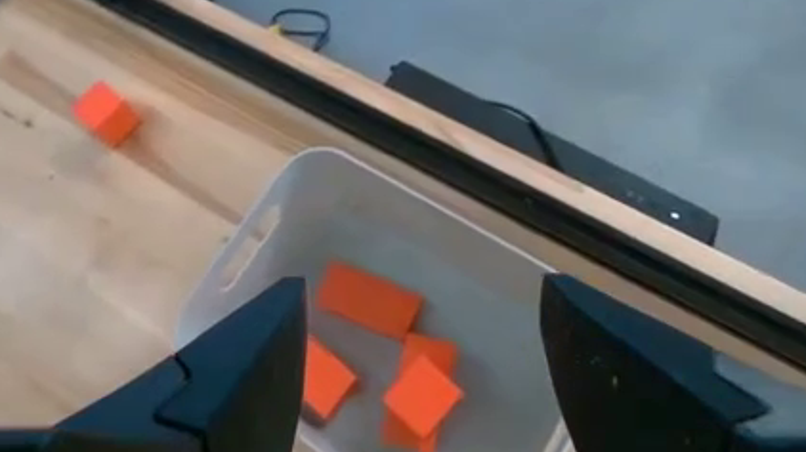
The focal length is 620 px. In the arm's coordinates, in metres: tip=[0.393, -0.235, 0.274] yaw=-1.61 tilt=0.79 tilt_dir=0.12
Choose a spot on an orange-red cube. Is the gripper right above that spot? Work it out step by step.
Orange-red cube: pixel (104, 113)
Spot straight below the gripper: (467, 414)
Gap right in the picture ≈ -0.243 m
Gap up in the picture ≈ 0.203 m
Picture right, in the arm's axes = (cos(yaw), sin(yaw)) = (cos(-1.61), sin(-1.61)) = (-0.039, -0.999)
Picture up, in the arm's axes = (-sin(yaw), cos(yaw)) = (0.999, -0.039)
Move = gap right · picture right + gap up · picture up = -0.243 · (-0.039, -0.999) + 0.203 · (0.999, -0.039) = (0.212, 0.235) m
Target = tip + move = (0.393, -0.235) + (0.212, 0.235) = (0.605, 0.000) m
Length of the move = √(0.212² + 0.235²) = 0.316 m
Lined up (within 0.02 m)? 0.316 ≥ 0.02, so no
